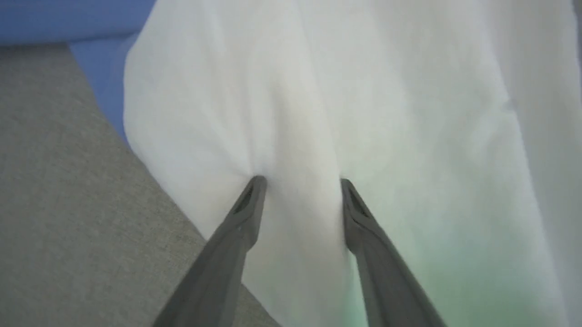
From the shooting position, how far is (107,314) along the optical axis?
0.10 m

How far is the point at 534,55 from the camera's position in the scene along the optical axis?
0.10 meters

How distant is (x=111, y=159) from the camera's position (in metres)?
0.11

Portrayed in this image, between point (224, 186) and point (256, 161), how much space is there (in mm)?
19

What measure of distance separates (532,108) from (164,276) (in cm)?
19.0

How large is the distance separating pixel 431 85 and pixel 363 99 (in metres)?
0.03

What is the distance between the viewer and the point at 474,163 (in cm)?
10.1

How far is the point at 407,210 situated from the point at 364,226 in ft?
0.12

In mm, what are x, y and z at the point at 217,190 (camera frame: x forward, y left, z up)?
(104, 34, -13)

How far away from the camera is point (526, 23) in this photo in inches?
4.03

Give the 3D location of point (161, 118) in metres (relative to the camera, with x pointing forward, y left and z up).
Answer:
(0.104, 0.061, 0.021)

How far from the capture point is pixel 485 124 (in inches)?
3.93

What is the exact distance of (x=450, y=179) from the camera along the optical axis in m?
0.10

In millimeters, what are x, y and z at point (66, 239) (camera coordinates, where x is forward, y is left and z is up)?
(107, 112, -38)

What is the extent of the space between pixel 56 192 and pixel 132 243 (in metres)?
0.05

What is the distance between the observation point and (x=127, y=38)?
0.10 meters

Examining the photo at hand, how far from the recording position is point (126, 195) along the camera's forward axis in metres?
0.10
